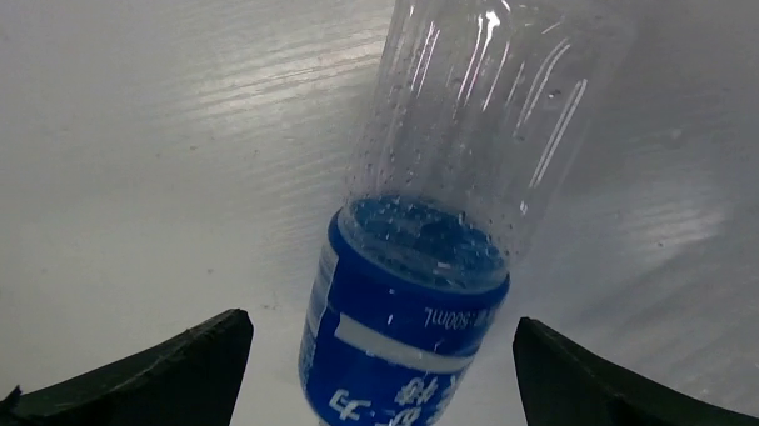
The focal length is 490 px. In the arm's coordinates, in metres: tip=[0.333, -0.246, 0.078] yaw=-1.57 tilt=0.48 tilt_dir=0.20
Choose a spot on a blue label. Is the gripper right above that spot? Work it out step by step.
Blue label: pixel (390, 345)
Spot straight below the gripper: (380, 323)
Gap right in the image ~ 0.004 m
Gap up in the image ~ -0.005 m
Image right, in the arm's axes = (cos(yaw), sin(yaw)) = (cos(-1.57), sin(-1.57)) = (0.001, -1.000)
Image up, in the arm's axes = (-sin(yaw), cos(yaw)) = (1.000, 0.001)
Move = gap right * image right + gap up * image up = 0.004 * (0.001, -1.000) + (-0.005) * (1.000, 0.001) = (-0.005, -0.004) m
Target = tip + move = (0.333, -0.246) + (-0.005, -0.004) = (0.328, -0.250) m
Distance to move = sqrt((-0.005)**2 + (-0.004)**2) = 0.006 m
Lined up (within 0.02 m)? 0.006 < 0.02, so yes
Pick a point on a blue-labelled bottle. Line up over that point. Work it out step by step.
Blue-labelled bottle: pixel (502, 54)
Spot straight below the gripper: (380, 323)
Gap right in the image ~ 0.035 m
Gap up in the image ~ 0.076 m
Image right, in the arm's axes = (cos(yaw), sin(yaw)) = (cos(-1.57), sin(-1.57)) = (0.001, -1.000)
Image up, in the arm's axes = (-sin(yaw), cos(yaw)) = (1.000, 0.001)
Move = gap right * image right + gap up * image up = 0.035 * (0.001, -1.000) + 0.076 * (1.000, 0.001) = (0.076, -0.035) m
Target = tip + move = (0.333, -0.246) + (0.076, -0.035) = (0.409, -0.281) m
Distance to move = sqrt(0.076**2 + (-0.035)**2) = 0.084 m
Already lined up (within 0.02 m)? 0.084 >= 0.02, so no
